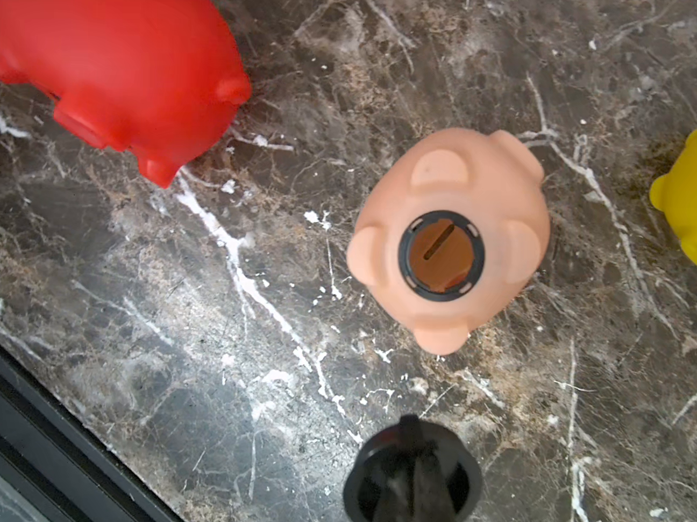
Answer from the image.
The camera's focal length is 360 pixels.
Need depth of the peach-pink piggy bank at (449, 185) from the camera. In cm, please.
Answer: 16.6
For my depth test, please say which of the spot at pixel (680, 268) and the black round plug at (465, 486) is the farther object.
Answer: spot at pixel (680, 268)
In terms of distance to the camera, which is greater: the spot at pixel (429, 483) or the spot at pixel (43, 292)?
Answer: spot at pixel (43, 292)
